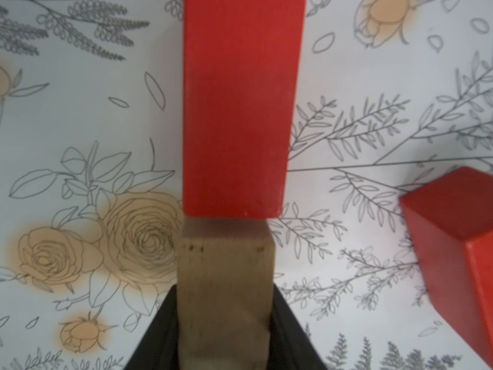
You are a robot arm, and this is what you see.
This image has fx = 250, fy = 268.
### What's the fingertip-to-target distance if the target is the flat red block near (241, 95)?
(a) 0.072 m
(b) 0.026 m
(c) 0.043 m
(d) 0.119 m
a

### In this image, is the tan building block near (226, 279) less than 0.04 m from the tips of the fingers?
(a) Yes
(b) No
a

